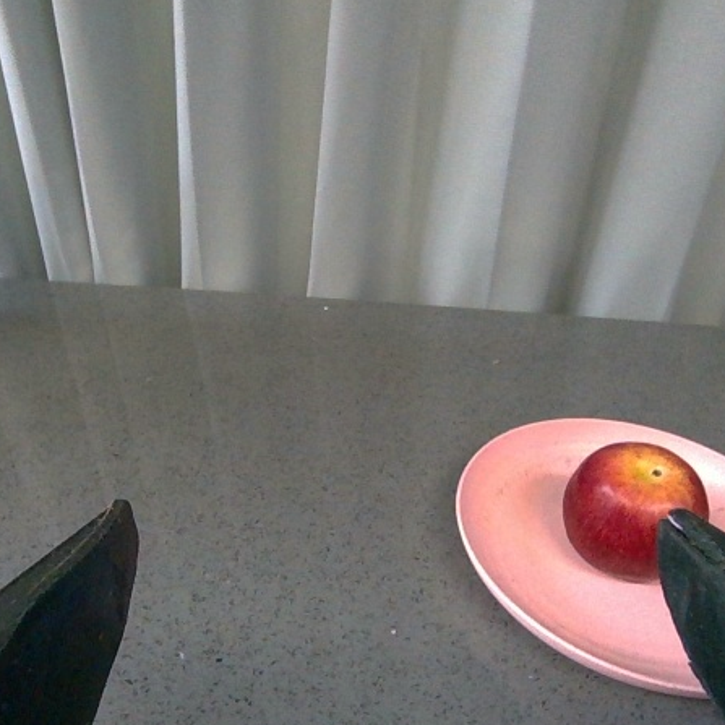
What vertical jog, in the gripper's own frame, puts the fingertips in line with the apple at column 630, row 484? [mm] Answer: Down by 158 mm.
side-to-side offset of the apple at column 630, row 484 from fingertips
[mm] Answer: Right by 161 mm.
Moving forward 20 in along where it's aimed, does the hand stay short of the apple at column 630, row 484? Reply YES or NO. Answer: NO.
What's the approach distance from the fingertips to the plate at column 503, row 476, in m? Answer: Approx. 0.296 m.
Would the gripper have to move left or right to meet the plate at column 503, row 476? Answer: Right.
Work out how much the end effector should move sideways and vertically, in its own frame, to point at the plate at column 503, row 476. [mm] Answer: Right by 116 mm / down by 216 mm.
